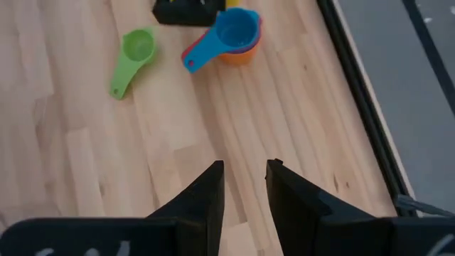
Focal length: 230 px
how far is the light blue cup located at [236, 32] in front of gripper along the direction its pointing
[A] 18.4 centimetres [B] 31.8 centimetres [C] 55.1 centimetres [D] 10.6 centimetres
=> B
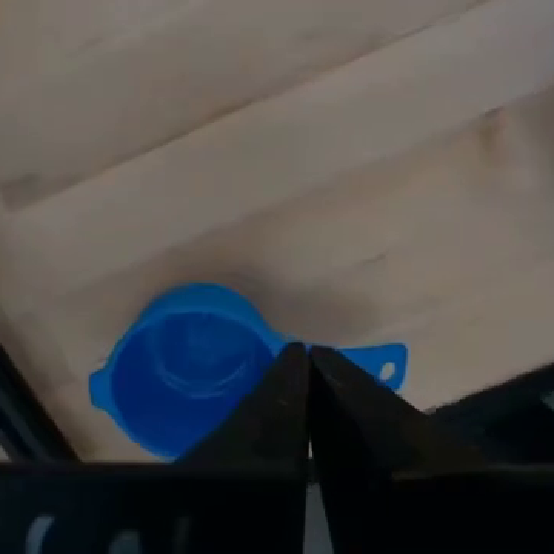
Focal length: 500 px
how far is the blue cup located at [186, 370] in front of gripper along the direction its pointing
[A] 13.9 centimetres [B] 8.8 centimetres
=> A
